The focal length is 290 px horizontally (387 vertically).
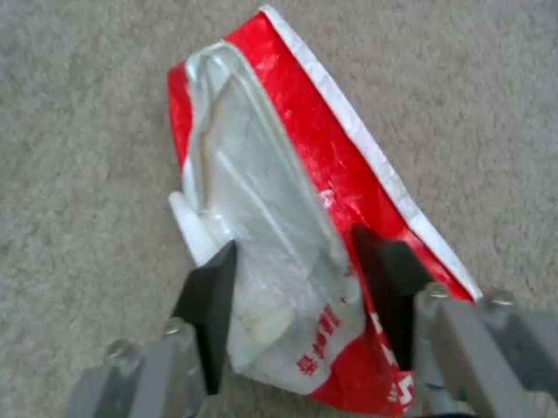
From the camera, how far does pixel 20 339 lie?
13.5cm

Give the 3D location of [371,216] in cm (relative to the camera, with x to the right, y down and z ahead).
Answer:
(3.8, 0.3, 11.7)

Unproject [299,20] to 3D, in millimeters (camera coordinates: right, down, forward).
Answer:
(11, -77, 156)

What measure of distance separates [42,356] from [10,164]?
3.02 inches

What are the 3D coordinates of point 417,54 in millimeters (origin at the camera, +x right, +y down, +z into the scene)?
(75, -61, 154)

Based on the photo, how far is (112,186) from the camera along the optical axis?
0.145 m

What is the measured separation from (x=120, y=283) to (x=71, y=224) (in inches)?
1.37

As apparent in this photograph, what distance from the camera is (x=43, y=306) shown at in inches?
5.40

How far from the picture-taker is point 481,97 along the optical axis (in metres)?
0.149

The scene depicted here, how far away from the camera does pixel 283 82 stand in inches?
4.94

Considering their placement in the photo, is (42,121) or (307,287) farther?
(42,121)

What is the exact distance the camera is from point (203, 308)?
0.265 feet

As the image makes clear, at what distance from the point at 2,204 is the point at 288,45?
156 mm

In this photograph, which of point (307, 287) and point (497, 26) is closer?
point (307, 287)

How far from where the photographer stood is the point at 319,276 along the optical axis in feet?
0.350

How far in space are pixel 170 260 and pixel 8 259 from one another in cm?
8.1

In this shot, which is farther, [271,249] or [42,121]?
[42,121]

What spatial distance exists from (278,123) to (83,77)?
0.117 metres

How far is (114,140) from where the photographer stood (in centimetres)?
14.9

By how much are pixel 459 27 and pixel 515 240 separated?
0.303ft

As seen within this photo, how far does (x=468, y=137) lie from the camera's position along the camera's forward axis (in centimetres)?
14.3
